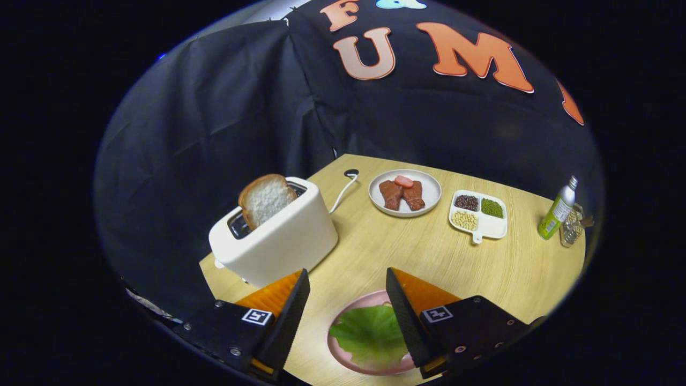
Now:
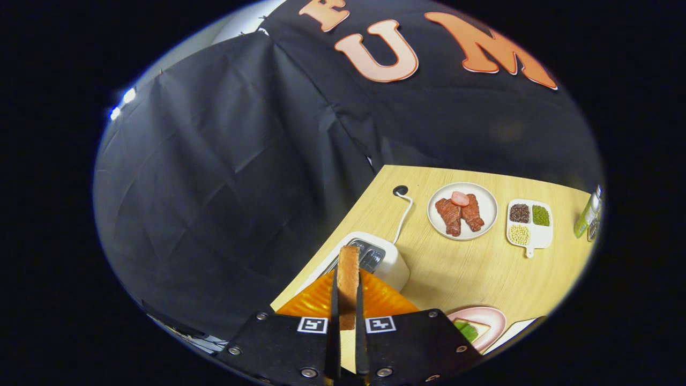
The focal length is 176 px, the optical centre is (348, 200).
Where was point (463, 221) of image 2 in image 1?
[403, 200]
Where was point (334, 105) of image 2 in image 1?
[315, 96]
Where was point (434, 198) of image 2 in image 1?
[379, 178]
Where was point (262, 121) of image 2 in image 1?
[250, 95]
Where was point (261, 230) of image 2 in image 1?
[215, 196]
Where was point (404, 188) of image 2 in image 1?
[355, 172]
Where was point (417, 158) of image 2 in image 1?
[378, 154]
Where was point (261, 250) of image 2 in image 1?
[210, 216]
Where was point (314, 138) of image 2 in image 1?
[289, 121]
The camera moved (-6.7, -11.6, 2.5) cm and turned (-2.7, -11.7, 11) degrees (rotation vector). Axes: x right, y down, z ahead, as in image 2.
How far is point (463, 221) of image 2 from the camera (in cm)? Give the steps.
In image 1: (403, 200)
Lens distortion: too large to triangulate
Depth ≈ 37.8 cm
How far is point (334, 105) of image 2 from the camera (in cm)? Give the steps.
In image 1: (315, 96)
Lens distortion: too large to triangulate
Depth ≈ 79.7 cm
